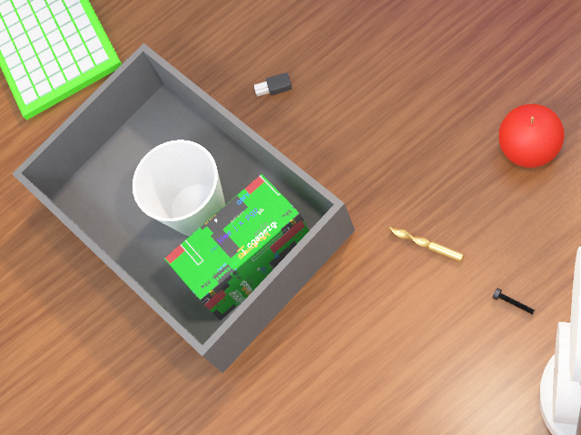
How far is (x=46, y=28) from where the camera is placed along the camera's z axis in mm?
1154

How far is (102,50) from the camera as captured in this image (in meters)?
1.126

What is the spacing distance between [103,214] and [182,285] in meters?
0.129

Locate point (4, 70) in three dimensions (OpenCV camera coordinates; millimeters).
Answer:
(-341, -176, 1147)

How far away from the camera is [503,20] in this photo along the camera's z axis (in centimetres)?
105.4

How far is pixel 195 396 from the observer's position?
0.968 metres

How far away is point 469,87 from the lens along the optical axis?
1.033 meters

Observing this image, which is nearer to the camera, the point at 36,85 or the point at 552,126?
the point at 552,126

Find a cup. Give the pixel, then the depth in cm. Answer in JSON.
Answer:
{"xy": [179, 186], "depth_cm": 104.1}

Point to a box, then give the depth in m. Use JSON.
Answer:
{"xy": [238, 246], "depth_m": 0.934}

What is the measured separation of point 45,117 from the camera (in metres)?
1.128

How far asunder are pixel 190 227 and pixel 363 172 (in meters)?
0.193

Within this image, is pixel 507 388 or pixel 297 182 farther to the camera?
pixel 297 182

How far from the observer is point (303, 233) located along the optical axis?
97.4 centimetres

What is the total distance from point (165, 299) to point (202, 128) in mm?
201

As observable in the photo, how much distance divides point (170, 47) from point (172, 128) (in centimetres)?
10.9

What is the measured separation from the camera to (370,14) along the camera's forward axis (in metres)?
1.091

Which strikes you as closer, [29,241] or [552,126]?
[552,126]

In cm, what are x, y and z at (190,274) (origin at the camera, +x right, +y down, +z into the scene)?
(-9.8, 5.5, 93.3)
